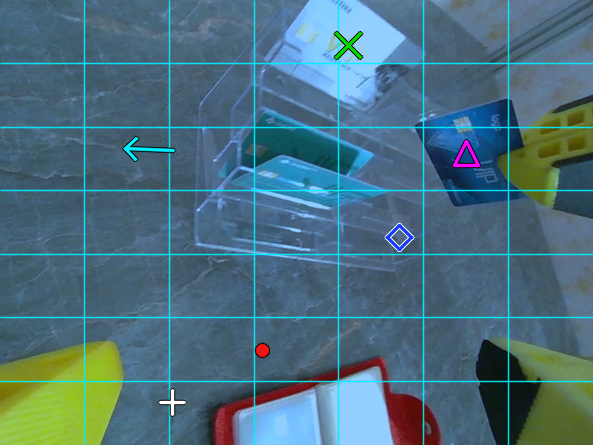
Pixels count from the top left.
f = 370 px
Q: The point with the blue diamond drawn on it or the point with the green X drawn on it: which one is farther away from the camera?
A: point with the blue diamond drawn on it
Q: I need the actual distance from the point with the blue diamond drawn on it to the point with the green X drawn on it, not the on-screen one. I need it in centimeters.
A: 17.9
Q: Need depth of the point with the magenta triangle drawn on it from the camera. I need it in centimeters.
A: 23.3
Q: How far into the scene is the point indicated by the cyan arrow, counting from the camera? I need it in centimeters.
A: 21.3
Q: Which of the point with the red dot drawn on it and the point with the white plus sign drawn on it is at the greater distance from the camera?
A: point with the red dot drawn on it
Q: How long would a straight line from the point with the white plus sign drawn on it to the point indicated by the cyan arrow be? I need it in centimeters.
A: 14.4
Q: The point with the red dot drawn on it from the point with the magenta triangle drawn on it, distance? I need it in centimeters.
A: 18.2
